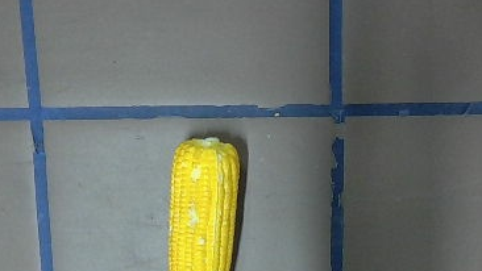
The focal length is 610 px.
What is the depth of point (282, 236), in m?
0.502
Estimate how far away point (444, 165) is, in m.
0.490
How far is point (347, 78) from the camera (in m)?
0.478
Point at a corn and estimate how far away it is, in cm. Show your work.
Location: (206, 165)
Endpoints: (168, 250), (230, 254)
Size in pixels = √((230 − 168)² + (254 − 250)²) = 62 px
Physical size ≈ 4.8 cm
Depth = focal length × physical size ÷ size in pixels = 610 × 4.8 ÷ 62 = 47.2 cm
